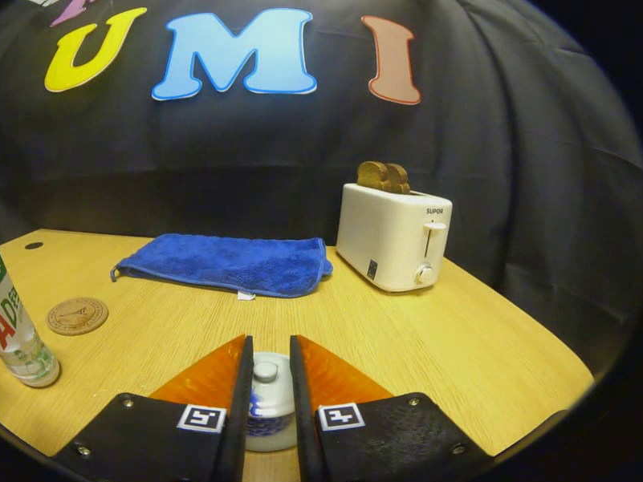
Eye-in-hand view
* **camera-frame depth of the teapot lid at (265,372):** 11.2cm.
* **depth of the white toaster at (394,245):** 38.3cm.
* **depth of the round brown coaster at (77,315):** 19.8cm.
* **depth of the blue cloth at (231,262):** 40.3cm.
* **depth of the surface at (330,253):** 58.5cm.
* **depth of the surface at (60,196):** 40.9cm.
